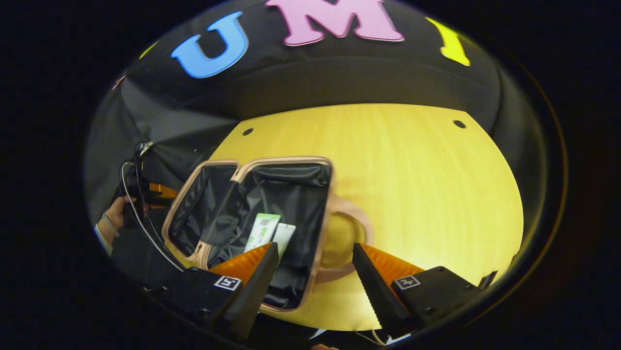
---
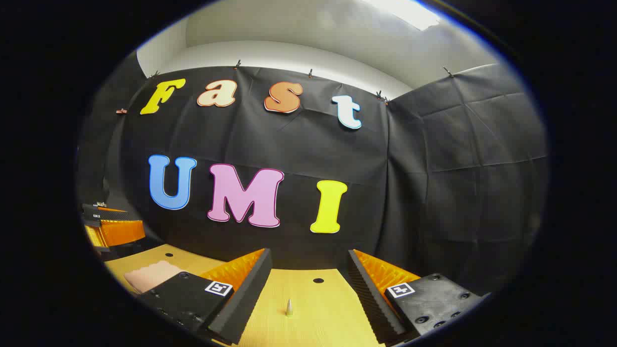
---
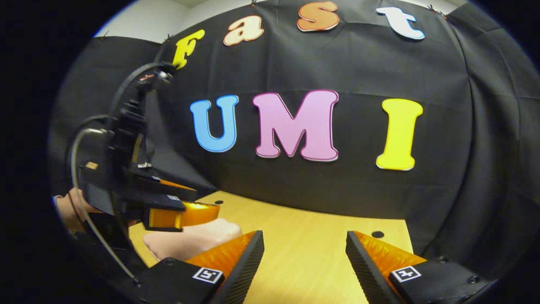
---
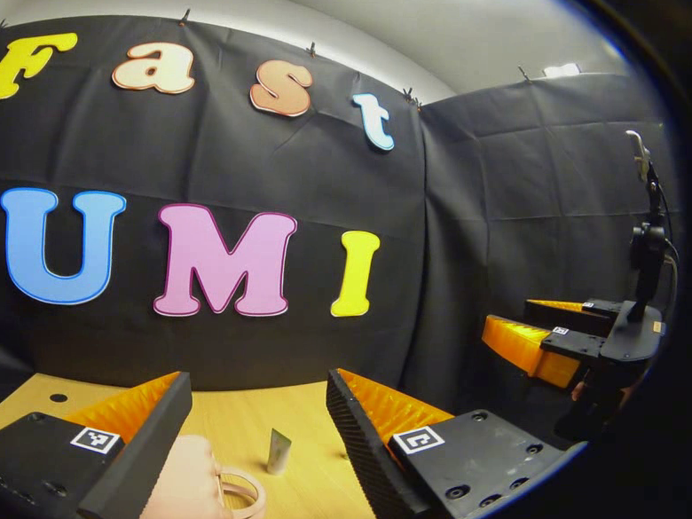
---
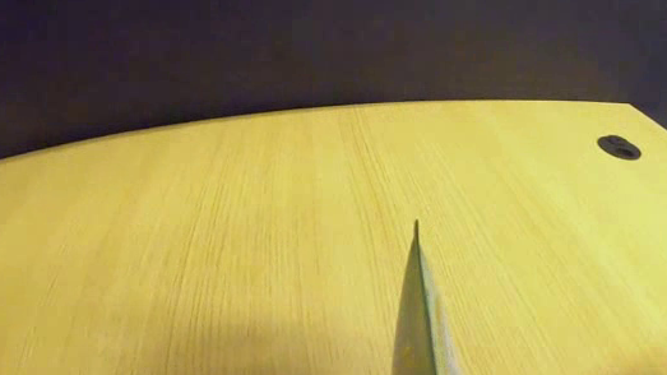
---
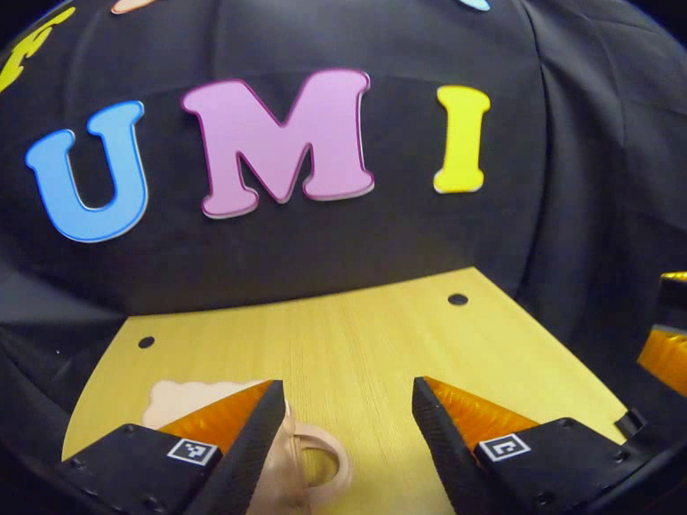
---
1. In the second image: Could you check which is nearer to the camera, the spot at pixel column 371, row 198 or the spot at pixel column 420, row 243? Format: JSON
{"value": "spot at pixel column 420, row 243"}
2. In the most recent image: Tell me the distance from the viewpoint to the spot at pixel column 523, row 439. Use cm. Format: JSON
{"value_cm": 6.2}
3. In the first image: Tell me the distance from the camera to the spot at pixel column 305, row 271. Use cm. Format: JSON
{"value_cm": 21.4}
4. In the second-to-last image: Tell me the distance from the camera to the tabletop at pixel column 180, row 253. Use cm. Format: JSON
{"value_cm": 28.9}
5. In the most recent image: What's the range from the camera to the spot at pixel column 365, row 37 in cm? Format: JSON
{"value_cm": 34.3}
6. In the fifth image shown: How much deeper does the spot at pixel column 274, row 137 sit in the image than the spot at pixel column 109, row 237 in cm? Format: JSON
{"value_cm": 11.6}
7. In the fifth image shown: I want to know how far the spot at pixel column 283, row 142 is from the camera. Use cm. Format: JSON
{"value_cm": 41.0}
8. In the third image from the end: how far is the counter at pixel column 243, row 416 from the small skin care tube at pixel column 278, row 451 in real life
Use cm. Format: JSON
{"value_cm": 25.6}
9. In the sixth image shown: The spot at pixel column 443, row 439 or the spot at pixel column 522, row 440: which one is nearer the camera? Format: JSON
{"value": "spot at pixel column 522, row 440"}
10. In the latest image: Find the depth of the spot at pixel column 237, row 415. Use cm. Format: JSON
{"value_cm": 10.0}
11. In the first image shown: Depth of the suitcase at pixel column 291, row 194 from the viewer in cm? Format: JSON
{"value_cm": 33.0}
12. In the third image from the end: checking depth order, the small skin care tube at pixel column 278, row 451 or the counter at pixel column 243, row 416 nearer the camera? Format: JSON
{"value": "small skin care tube"}
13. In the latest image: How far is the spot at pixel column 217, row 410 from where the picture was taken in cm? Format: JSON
{"value_cm": 10.1}
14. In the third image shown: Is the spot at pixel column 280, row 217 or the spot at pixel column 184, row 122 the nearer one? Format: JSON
{"value": "spot at pixel column 280, row 217"}
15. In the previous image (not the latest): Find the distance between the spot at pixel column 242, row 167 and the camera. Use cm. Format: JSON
{"value_cm": 37.6}
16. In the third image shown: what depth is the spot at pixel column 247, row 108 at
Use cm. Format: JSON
{"value_cm": 73.6}
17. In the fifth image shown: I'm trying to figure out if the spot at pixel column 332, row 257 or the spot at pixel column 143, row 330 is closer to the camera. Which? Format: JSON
{"value": "spot at pixel column 143, row 330"}
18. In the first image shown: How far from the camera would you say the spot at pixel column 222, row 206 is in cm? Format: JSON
{"value_cm": 27.8}
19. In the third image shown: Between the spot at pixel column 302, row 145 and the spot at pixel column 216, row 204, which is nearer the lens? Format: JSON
{"value": "spot at pixel column 302, row 145"}
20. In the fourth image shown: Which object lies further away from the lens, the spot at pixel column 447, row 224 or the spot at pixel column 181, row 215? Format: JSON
{"value": "spot at pixel column 447, row 224"}
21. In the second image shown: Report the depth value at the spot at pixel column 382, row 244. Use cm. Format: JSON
{"value_cm": 77.7}
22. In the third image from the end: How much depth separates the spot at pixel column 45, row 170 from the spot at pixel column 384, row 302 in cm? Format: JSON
{"value_cm": 66.6}
